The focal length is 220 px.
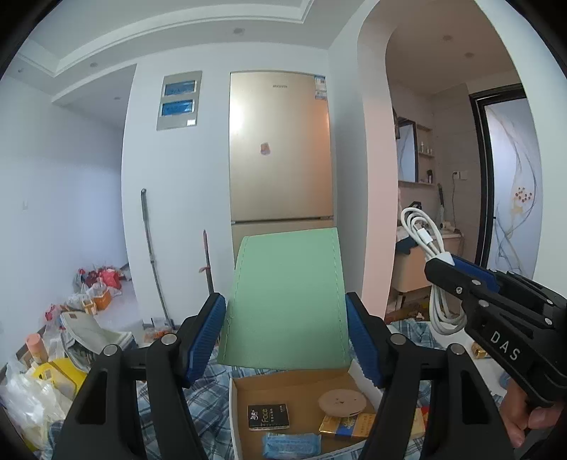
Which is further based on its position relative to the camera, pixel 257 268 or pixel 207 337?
pixel 257 268

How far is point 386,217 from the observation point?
4.135ft

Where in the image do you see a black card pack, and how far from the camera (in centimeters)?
[268,417], 25.6 centimeters

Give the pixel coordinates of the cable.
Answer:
[425,244]

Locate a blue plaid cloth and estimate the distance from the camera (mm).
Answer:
(213, 382), 343 mm

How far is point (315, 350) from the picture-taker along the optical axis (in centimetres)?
9.6

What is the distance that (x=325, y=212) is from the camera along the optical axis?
3.638 feet

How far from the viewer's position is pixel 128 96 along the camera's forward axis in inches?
65.86

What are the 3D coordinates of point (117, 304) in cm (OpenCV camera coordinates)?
(-191.0, 75.6, 188.0)

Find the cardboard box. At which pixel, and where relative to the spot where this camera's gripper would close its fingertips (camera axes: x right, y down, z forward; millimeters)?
[245, 389], offset (-71, 246, 199)

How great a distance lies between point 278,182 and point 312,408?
0.94 meters

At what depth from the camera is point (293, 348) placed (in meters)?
0.10

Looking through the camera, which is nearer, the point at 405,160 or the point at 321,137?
the point at 321,137

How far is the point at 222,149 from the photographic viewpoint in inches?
56.16

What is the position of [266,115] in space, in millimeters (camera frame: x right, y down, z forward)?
(-84, -619, 963)

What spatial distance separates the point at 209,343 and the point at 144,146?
176.1 cm

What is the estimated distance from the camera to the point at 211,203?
148.6 centimetres

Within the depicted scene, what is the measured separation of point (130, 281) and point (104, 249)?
62.1 cm

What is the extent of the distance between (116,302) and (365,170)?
282.6 cm

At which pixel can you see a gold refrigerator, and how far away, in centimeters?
[280,152], 101.3 centimeters

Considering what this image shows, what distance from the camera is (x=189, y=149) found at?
1.38 meters

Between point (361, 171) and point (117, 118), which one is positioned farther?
point (117, 118)

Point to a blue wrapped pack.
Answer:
(291, 444)
